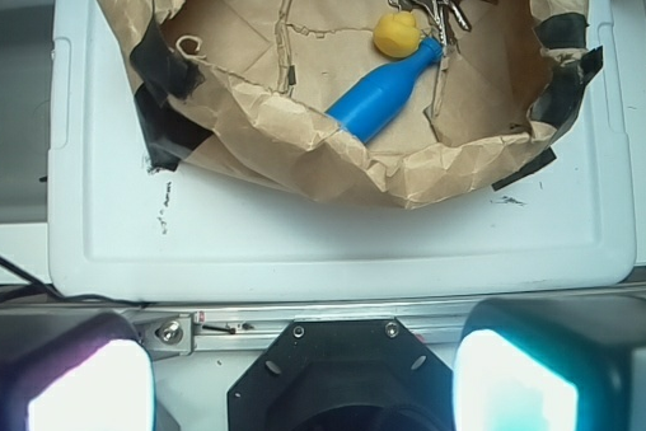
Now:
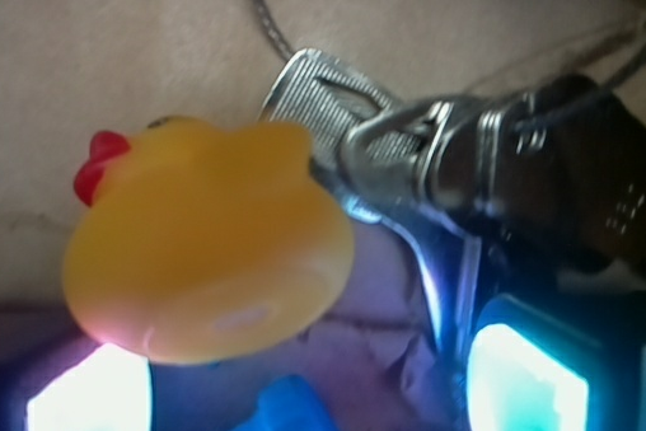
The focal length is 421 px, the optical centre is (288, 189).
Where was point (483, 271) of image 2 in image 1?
[442, 8]
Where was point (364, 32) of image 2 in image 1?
out of view
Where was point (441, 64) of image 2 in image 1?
out of view
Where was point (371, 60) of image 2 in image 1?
out of view
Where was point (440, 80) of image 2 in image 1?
out of view
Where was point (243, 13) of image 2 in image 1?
out of view
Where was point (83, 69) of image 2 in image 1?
out of view
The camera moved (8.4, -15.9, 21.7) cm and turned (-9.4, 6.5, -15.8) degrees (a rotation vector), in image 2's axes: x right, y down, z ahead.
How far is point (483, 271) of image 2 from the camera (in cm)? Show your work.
In image 1: (442, 8)
Lens distortion: small
Without the rotation = (442, 8) rotated by (9.4, -6.5, 15.8) degrees = (454, -24)
Disparity in y = -24 - 271 = -295 px
Pixels from centre = -24 - 189 = -213 px
Depth = (focal length * move down - pixels from centre * move ahead) / disparity = (421 * (-15.9) - (-213) * 21.7) / (-295) = (-6693.9 - (-4622.1)) / (-295) = -2071.8 / (-295) = 7.0 cm
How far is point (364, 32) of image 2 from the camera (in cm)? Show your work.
In image 1: out of view, so can't triangulate
Estimated depth ≈ 6.6 cm
